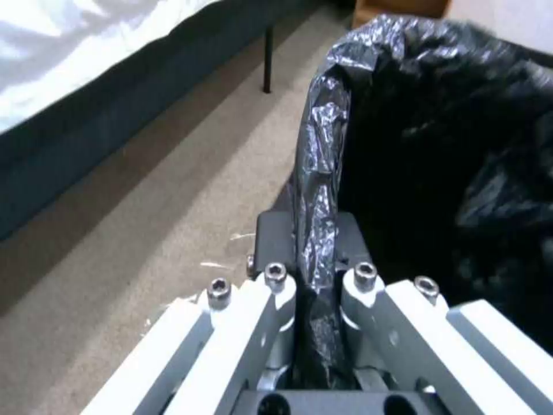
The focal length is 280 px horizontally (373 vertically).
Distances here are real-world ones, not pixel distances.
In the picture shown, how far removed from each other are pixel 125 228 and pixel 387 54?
0.61 m

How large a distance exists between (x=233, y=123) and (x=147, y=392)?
837 mm

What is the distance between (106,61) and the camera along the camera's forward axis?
13.53 inches

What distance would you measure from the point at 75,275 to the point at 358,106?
1.937ft

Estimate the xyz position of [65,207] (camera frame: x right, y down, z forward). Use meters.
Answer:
(-0.463, 0.003, 0.613)

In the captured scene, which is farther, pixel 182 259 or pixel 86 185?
pixel 86 185

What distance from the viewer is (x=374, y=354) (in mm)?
88

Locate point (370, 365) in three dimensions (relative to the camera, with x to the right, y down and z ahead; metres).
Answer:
(0.031, 0.039, 0.091)

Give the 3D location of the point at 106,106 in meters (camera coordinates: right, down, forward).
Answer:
(-0.238, -0.105, 0.393)

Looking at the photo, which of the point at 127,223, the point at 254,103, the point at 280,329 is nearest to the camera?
the point at 280,329

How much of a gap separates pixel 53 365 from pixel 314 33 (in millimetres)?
1340

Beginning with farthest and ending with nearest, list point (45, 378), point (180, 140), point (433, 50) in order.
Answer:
point (180, 140), point (45, 378), point (433, 50)

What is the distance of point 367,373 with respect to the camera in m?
0.09

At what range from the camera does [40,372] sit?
0.43m

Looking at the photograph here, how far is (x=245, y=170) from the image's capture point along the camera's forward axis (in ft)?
2.45

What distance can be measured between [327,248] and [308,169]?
2.5 centimetres

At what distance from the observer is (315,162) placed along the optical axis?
0.366 feet

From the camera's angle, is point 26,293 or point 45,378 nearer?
point 45,378

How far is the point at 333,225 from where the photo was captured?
0.10 meters

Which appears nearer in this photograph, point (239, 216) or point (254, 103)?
point (239, 216)

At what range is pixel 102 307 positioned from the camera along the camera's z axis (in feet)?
1.65

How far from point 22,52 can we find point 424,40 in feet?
1.11

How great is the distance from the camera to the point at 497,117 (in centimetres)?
16.5
